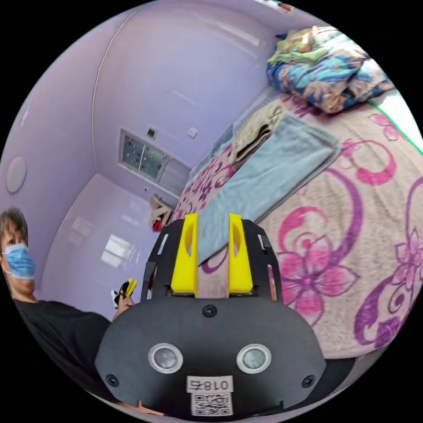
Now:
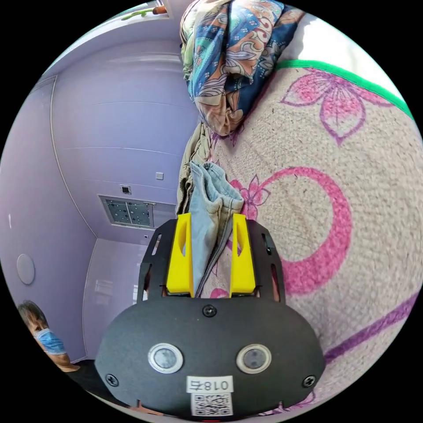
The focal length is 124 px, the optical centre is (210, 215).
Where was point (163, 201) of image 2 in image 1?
[182, 160]
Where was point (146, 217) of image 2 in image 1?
[156, 169]
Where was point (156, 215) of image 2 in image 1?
[167, 171]
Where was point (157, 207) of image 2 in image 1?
[172, 163]
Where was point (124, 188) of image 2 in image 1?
[150, 131]
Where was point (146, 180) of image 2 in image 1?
[177, 132]
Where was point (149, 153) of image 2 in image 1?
[194, 107]
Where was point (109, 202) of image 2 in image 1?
[127, 140]
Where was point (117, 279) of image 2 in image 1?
[100, 220]
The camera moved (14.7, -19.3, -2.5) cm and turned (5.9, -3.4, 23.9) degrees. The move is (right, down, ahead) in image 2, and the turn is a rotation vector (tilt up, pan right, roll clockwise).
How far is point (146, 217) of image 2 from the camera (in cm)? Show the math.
Match in image 1: (156, 169)
Lens distortion: too large to triangulate
Depth ≈ 204.1 cm
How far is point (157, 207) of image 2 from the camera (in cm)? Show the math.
Match in image 1: (172, 163)
Lens distortion: too large to triangulate
Depth ≈ 186.7 cm
